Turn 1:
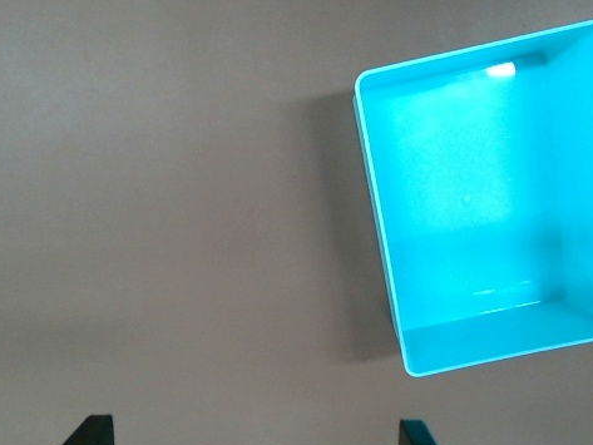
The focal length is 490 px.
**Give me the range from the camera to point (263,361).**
Roughly 61.6 centimeters.

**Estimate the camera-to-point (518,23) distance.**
Roughly 55.9 centimeters.

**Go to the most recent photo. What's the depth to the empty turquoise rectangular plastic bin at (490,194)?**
Roughly 58.3 centimeters.

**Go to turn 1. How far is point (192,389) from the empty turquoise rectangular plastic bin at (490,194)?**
Roughly 44.7 centimeters.

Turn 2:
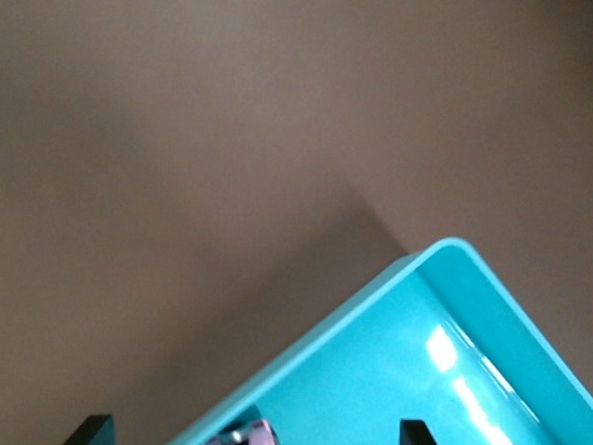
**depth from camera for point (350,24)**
Roughly 37.5 centimeters.

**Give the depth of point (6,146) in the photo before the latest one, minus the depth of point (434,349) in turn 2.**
21.8 centimeters.

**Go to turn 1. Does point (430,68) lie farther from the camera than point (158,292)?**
Nope.

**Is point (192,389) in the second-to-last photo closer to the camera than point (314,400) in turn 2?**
Nope.

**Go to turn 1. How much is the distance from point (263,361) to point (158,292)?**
Roughly 16.0 centimeters.

